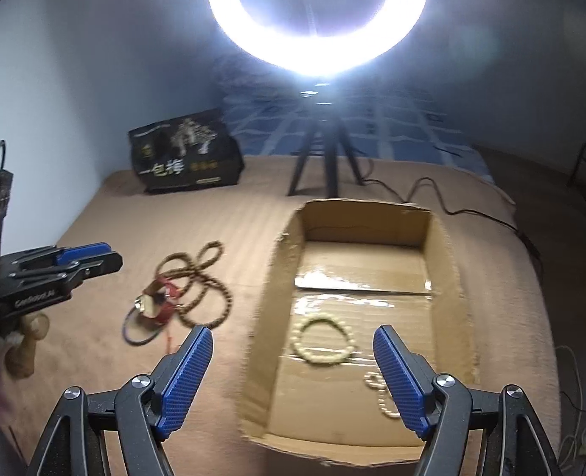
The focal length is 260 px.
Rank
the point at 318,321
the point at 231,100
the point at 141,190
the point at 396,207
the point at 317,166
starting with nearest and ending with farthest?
the point at 318,321 → the point at 396,207 → the point at 317,166 → the point at 141,190 → the point at 231,100

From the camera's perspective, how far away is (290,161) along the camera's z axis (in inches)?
20.54

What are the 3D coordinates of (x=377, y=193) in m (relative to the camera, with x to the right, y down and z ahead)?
(0.140, -0.075, 0.417)

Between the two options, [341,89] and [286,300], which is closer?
[286,300]

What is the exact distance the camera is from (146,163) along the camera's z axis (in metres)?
0.47

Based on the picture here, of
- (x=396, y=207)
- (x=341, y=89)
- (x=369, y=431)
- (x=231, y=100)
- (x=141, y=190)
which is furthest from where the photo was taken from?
(x=231, y=100)

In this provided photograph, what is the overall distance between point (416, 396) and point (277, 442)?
0.536ft

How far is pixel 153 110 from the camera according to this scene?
2.444 ft

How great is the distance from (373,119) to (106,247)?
2.557ft

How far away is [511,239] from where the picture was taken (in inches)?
12.20

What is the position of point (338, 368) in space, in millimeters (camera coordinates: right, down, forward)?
(42, 119, 216)

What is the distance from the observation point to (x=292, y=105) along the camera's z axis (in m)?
0.89

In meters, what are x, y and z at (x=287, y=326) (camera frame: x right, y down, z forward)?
(-0.006, 0.089, 0.252)

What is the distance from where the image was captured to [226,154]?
17.73 inches

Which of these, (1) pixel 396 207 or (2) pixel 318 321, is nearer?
(2) pixel 318 321

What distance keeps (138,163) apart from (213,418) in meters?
0.50

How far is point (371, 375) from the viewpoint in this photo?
0.669 feet

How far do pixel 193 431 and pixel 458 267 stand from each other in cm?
35.7

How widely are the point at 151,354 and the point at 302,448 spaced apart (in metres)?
0.20

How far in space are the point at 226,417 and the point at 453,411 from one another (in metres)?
0.21

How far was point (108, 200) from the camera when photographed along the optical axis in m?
0.55

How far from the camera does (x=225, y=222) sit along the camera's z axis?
1.334 feet

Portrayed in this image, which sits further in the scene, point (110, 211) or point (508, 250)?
point (110, 211)
